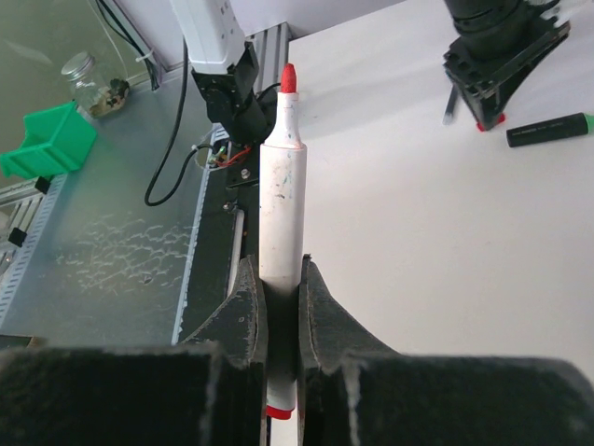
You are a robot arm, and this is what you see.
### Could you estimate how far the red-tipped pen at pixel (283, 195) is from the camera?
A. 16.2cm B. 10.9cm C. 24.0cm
B.

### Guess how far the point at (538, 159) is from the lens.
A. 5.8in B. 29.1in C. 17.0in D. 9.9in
C.

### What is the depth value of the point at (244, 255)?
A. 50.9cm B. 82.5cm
A.

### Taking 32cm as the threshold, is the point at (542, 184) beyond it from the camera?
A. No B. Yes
B.

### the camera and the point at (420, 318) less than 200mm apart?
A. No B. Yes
A.

